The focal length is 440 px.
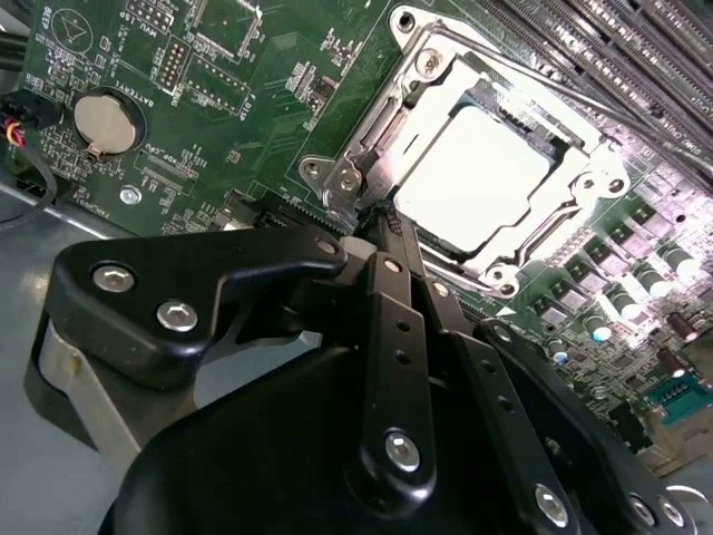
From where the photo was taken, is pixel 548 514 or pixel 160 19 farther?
pixel 160 19

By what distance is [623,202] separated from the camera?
6.42 inches

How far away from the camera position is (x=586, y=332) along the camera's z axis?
0.198 m

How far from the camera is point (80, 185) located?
0.166 meters

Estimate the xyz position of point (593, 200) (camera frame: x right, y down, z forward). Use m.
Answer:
(0.085, -0.023, 0.157)

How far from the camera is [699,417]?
0.669 feet

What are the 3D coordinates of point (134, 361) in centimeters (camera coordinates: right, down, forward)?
(-3.5, 1.5, 7.0)

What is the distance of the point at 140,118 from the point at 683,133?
18.4cm

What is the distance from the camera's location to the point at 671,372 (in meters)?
0.196

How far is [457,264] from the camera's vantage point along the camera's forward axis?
0.568ft

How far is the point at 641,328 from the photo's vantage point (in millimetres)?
196

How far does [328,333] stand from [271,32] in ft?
0.308

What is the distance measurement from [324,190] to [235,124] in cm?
3.8

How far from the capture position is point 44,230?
0.165 m

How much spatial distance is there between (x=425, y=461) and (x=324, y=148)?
11.6 cm

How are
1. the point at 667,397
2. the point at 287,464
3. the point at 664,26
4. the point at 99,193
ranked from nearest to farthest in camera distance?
the point at 287,464
the point at 664,26
the point at 99,193
the point at 667,397

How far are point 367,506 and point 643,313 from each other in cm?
17.9

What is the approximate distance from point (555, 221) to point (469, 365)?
9.4 centimetres

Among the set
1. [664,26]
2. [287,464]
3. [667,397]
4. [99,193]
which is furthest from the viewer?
[667,397]

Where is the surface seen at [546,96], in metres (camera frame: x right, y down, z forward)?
(0.062, -0.054, 0.141)

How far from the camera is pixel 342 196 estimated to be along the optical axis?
159 mm

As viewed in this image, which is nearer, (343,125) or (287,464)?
(287,464)

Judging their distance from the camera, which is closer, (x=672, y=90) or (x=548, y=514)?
(x=548, y=514)
